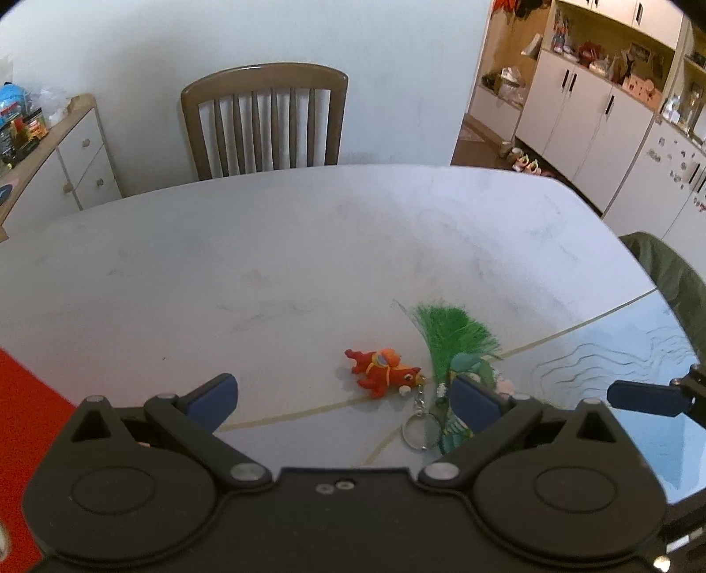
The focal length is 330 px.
Input: Tell me if point [362, 146] is nearer to the camera than 90 inches.
Output: yes
Input: What's the camera depth reading for point [610, 258]? Use inches.
Output: 14.3 inches from the camera.
Input: Tell me how far into the scene point [144, 123] sits, measured from the camera. Use inches.
Output: That's 29.6 inches.
Input: Point [332, 157] is how far from the camera? Use inches.
Output: About 36.3 inches from the camera.
Input: Depth reading at point [309, 136]? Use inches.
Output: 34.4 inches or so.
Input: Check which of point [435, 288] and point [156, 110] is farther from the camera.
Output: That's point [156, 110].
